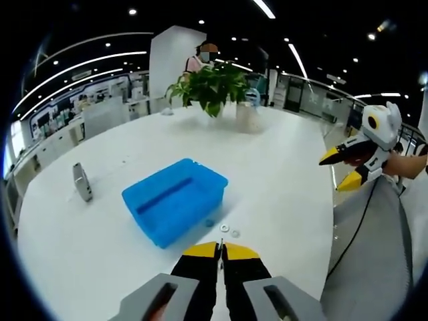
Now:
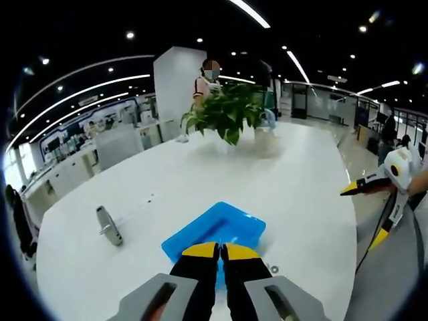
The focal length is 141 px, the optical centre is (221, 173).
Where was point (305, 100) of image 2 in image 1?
[300, 94]
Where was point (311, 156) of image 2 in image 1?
[293, 138]
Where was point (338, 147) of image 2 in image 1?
[324, 137]
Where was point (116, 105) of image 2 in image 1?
[108, 80]
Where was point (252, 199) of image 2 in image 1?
[223, 165]
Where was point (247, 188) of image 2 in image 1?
[220, 155]
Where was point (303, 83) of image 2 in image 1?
[301, 77]
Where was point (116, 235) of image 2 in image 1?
[86, 188]
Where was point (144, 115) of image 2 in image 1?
[135, 91]
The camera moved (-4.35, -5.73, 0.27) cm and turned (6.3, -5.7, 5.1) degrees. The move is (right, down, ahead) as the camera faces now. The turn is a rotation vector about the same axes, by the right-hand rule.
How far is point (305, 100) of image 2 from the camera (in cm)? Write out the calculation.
Same point in image 1: (300, 94)
Lens distortion: too large to triangulate
Depth ≈ 453.0 cm
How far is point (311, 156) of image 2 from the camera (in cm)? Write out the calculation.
Same point in image 1: (293, 138)
Lens distortion: too large to triangulate
Depth ≈ 62.0 cm
